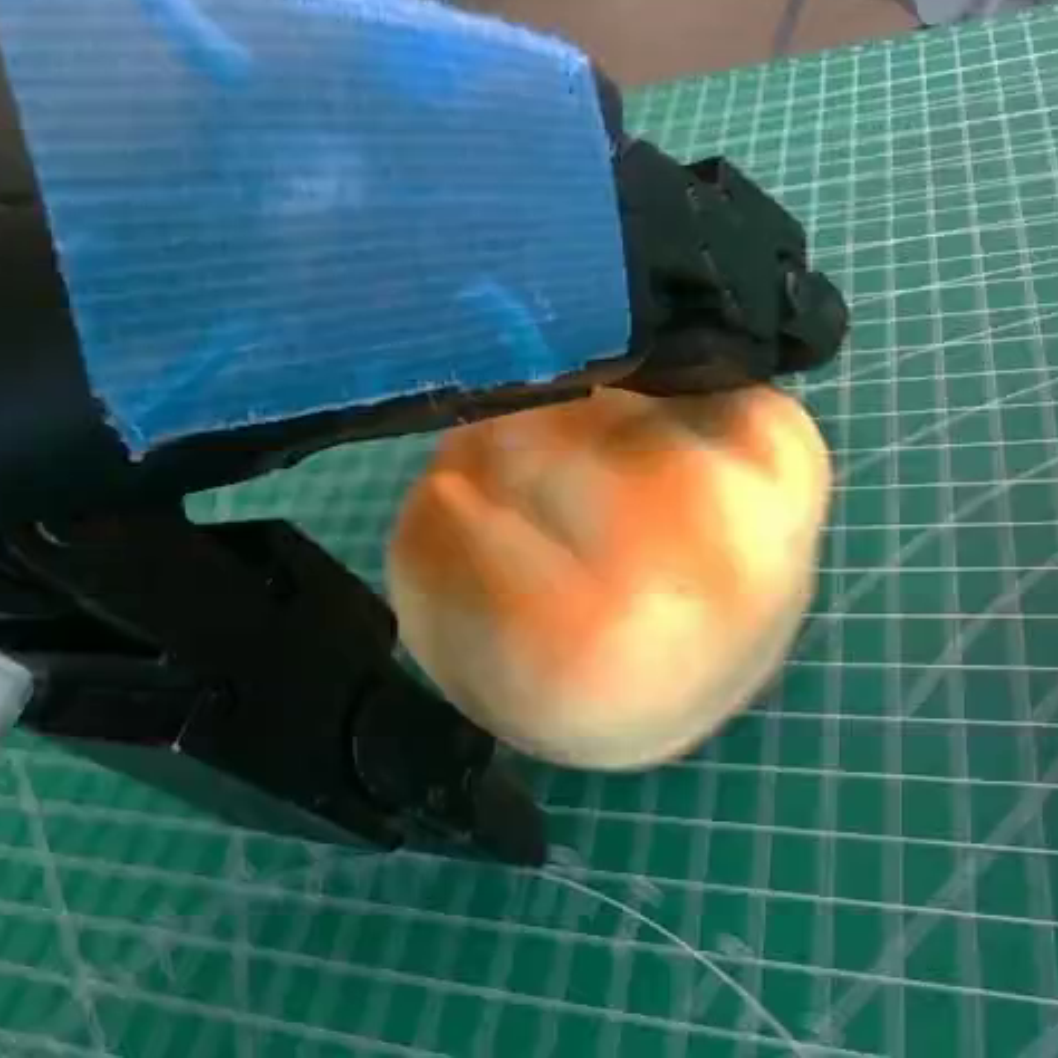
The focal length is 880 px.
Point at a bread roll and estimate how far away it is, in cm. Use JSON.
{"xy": [601, 556], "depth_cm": 12.3}
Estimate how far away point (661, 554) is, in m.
0.122
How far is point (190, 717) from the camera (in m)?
0.074
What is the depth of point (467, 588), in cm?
12.8
